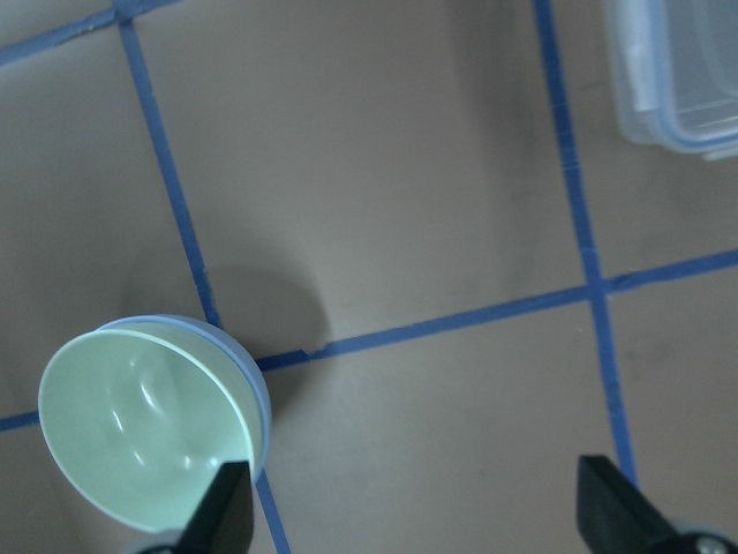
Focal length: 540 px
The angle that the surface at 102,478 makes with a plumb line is 30 deg.
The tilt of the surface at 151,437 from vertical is 62 deg.
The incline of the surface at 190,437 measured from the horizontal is 8 deg.
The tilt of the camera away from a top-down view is 13 deg.
